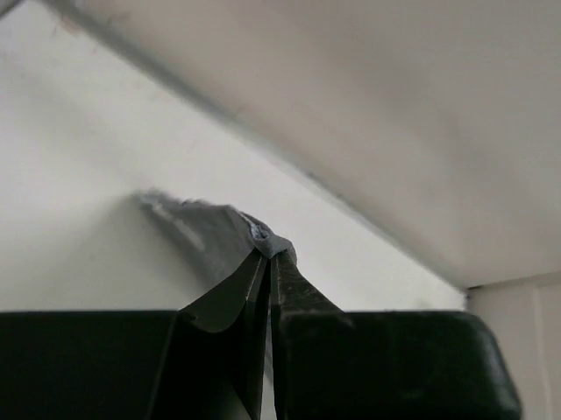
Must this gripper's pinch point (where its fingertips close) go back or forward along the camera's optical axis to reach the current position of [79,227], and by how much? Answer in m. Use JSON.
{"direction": "forward", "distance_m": 0.293}

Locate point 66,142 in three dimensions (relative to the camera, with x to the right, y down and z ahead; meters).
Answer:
(-0.297, -0.100, 0.466)

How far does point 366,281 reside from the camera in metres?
0.734

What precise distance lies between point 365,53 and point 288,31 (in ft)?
0.366

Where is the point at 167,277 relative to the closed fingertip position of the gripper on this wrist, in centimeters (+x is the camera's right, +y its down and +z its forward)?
(-15.9, 7.4, 33.9)

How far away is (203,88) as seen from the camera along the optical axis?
1.971 feet

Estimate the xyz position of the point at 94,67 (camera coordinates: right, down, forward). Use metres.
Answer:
(-0.292, -0.228, 0.524)

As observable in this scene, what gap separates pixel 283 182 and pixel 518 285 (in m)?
0.690

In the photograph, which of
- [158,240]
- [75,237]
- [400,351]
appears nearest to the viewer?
[400,351]

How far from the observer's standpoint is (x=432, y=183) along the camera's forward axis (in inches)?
25.81

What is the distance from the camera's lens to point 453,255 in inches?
33.20

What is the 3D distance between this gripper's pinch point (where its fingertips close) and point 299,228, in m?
0.518

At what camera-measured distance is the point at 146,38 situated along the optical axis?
0.545 metres

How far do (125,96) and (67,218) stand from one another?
0.718 ft

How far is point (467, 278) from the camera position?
0.924 metres

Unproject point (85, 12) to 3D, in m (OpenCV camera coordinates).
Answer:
(-0.311, -0.319, 0.535)

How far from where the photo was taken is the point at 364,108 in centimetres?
55.3

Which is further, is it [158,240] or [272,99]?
[272,99]

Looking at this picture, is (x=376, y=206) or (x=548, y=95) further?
(x=376, y=206)

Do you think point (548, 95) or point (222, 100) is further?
point (222, 100)

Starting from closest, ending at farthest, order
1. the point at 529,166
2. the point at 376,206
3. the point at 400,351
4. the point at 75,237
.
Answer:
1. the point at 400,351
2. the point at 75,237
3. the point at 529,166
4. the point at 376,206

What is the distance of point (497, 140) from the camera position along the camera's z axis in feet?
1.775

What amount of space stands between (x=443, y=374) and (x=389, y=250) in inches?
32.43

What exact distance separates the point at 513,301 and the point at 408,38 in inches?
30.07

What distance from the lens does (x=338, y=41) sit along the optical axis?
47.2 cm

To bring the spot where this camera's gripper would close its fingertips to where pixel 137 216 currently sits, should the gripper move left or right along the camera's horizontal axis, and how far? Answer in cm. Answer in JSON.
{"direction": "left", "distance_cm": 20.3}

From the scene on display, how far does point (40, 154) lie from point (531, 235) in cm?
88.8
